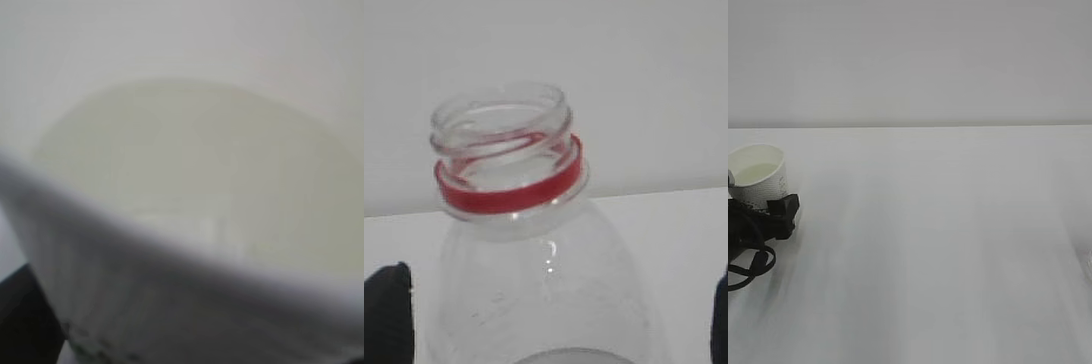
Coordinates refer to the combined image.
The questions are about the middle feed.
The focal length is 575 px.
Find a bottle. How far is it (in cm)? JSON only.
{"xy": [539, 292], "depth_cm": 39.8}
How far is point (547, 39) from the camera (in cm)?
44.9
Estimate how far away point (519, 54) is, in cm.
45.6
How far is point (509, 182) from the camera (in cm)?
49.9
